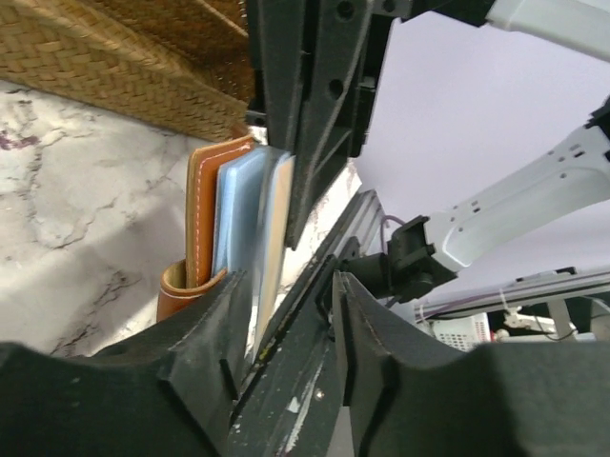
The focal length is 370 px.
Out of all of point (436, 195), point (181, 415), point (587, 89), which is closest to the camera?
point (181, 415)

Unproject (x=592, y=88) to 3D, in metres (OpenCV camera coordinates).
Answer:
(0.458, -0.234, 0.595)

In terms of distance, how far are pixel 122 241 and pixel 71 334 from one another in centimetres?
6.6

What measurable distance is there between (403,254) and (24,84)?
39.0cm

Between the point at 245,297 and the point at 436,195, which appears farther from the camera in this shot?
the point at 436,195

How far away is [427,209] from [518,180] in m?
0.384

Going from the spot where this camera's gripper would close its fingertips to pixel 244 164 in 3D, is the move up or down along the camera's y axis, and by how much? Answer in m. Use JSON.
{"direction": "up", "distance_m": 0.043}

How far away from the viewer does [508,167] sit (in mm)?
687

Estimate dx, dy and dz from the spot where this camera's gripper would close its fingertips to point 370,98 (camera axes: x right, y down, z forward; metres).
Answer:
(0.041, -0.094, 0.058)

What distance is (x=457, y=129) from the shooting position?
27.04 inches

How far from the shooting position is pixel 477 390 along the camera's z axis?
0.110ft

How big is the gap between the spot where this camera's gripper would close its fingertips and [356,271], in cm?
36.5

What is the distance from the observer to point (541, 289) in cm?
72.9

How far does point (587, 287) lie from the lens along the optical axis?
2.289ft

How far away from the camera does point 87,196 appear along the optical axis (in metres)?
0.228

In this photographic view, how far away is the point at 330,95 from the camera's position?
0.570ft

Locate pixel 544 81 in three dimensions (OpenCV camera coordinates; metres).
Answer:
(0.392, -0.252, 0.613)

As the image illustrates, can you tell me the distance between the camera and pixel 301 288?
0.433 meters

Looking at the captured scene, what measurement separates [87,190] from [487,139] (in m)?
0.663

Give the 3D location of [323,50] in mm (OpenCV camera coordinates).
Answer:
(7, -80, 164)

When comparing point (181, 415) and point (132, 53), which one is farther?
point (132, 53)

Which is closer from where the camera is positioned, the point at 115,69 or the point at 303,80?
the point at 303,80

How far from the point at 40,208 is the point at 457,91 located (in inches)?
26.05

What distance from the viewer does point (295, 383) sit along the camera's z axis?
14.57 inches

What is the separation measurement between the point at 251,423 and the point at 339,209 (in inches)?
14.76

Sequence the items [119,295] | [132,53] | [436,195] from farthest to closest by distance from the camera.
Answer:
[436,195]
[119,295]
[132,53]

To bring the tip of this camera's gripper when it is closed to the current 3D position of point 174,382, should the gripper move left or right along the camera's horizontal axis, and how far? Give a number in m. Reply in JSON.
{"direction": "left", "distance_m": 0.017}
